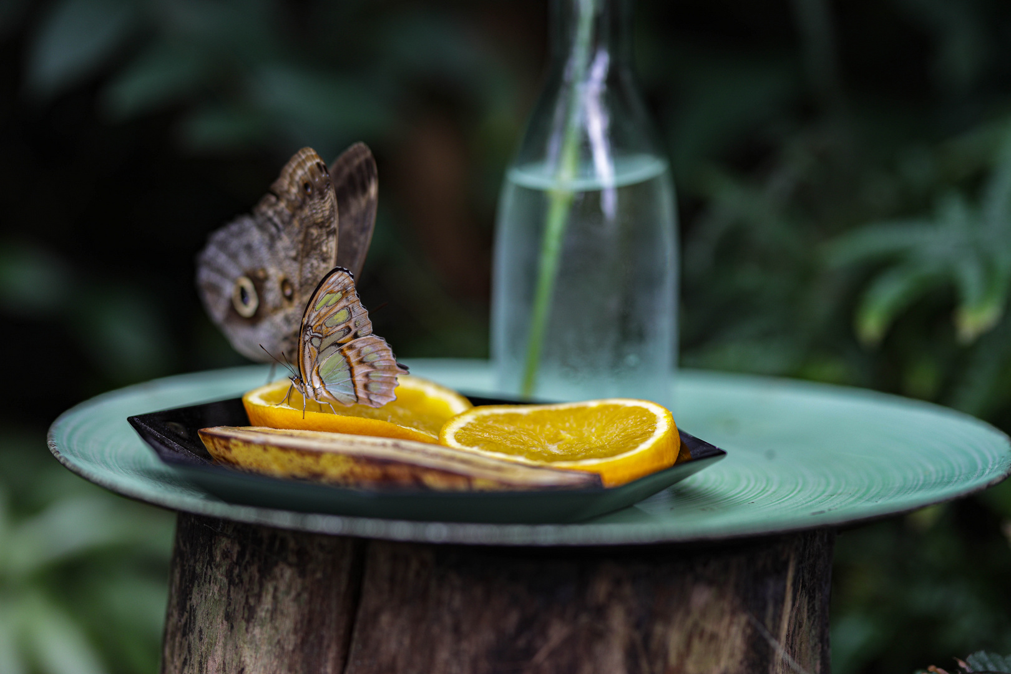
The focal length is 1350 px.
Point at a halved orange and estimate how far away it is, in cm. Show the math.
Location: (572, 437)
Edge pixels: (441, 430), (679, 440)
Apparent span = √((679 − 441)² + (440 − 430)²) = 238 px
Physical span ≈ 8.0 cm
Distance = focal length × physical span ÷ apparent span = 1350 × 8.0 ÷ 238 = 45.4 cm
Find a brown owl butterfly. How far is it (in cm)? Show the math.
Location: (287, 249)
Edge pixels: (223, 331), (368, 148)
Apparent span = √((368 − 223)² + (331 − 148)²) = 233 px
Physical span ≈ 8.6 cm
Distance = focal length × physical span ÷ apparent span = 1350 × 8.6 ÷ 233 = 49.8 cm
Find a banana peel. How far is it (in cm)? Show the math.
Location: (378, 463)
Edge pixels: (205, 445), (600, 484)
Apparent span = √((600 − 205)² + (484 − 445)²) = 397 px
Physical span ≈ 11.7 cm
Distance = focal length × physical span ÷ apparent span = 1350 × 11.7 ÷ 397 = 39.8 cm
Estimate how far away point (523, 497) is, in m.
0.383
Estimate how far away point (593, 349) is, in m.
0.572
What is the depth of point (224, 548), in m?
0.453
